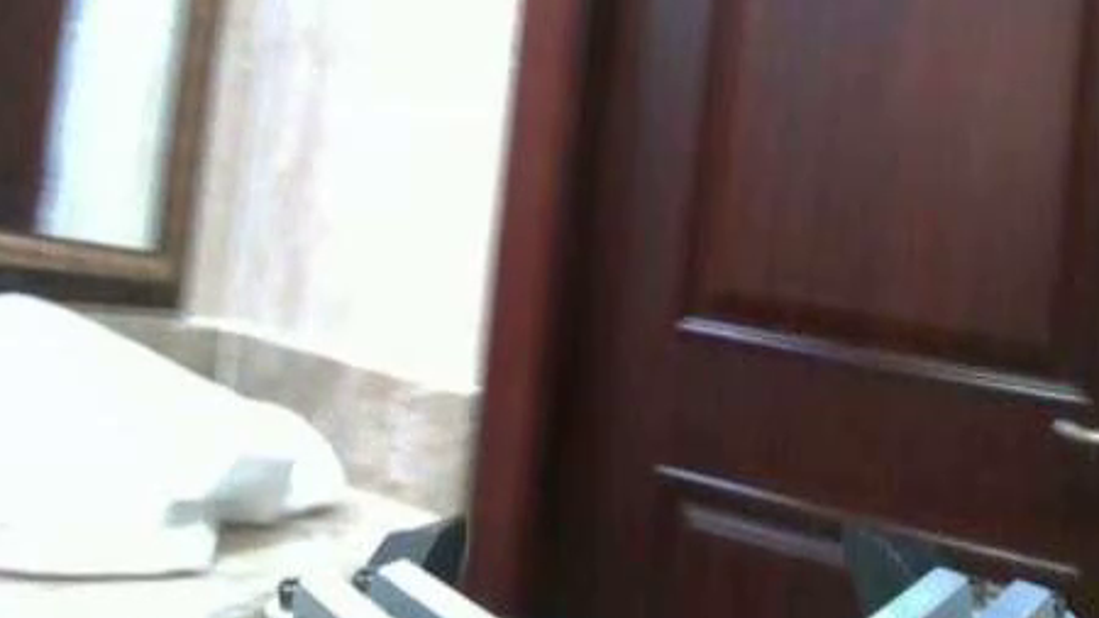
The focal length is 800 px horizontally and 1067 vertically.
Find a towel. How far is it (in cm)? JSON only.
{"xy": [79, 465], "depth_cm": 62.2}
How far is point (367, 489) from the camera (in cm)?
94.2
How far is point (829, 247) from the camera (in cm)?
91.7
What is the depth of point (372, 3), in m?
1.02
